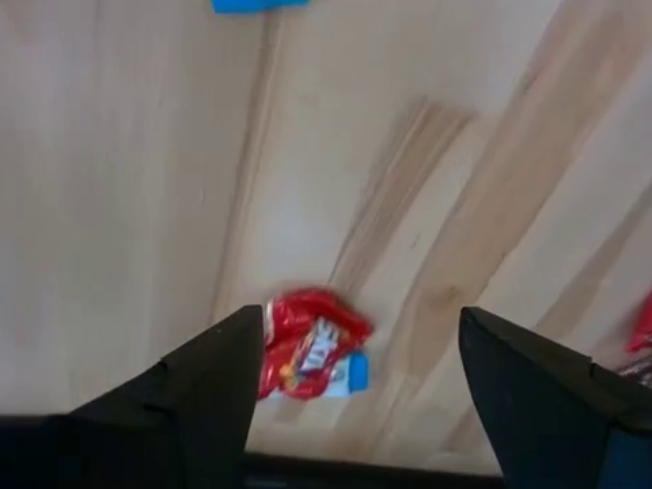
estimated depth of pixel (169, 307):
23.6 cm
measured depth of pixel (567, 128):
18.7 cm
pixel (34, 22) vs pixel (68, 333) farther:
Pixel (68, 333)
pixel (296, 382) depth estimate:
25.1 cm
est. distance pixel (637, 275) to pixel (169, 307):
25.6 cm
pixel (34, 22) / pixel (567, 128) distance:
20.9 cm
